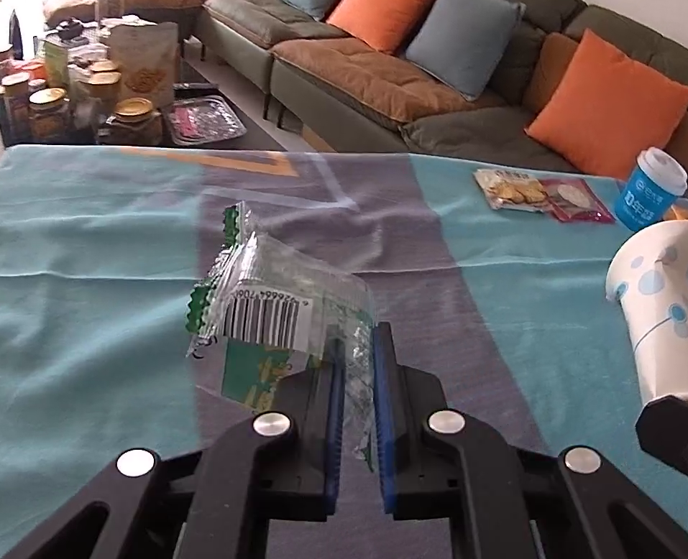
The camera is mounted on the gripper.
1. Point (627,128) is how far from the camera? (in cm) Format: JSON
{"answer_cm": 104.3}
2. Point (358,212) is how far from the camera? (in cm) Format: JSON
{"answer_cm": 30.6}
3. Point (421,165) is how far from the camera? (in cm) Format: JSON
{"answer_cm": 36.3}
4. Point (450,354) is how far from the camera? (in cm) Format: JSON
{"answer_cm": 23.9}
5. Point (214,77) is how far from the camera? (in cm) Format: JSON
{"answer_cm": 197.7}
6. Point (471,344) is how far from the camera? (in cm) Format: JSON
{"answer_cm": 24.6}
